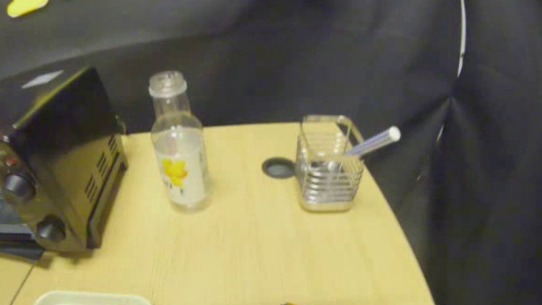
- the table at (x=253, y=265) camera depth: 30.8 cm.
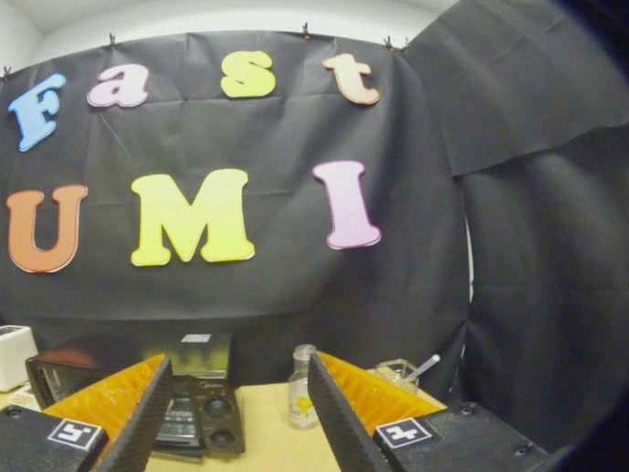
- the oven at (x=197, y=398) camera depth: 31.9 cm.
